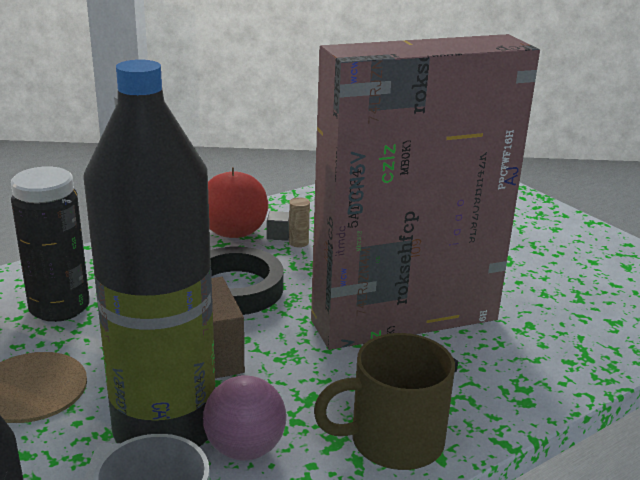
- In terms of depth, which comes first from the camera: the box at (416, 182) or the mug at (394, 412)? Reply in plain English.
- The mug, it seems.
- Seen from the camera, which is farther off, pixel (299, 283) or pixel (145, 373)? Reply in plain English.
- It's pixel (299, 283).
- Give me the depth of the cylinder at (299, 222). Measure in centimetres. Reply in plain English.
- Close to 97.6 cm.
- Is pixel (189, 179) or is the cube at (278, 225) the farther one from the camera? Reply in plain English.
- It would be the cube at (278, 225).
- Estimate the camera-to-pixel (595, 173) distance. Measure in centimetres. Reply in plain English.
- 365.9 cm.
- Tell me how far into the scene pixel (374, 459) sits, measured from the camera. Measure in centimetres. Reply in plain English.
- The camera is 67.0 cm from pixel (374, 459).
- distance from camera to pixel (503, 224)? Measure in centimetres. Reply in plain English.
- 80.8 cm or so.
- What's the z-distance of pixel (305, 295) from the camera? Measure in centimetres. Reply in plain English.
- 89.6 cm or so.
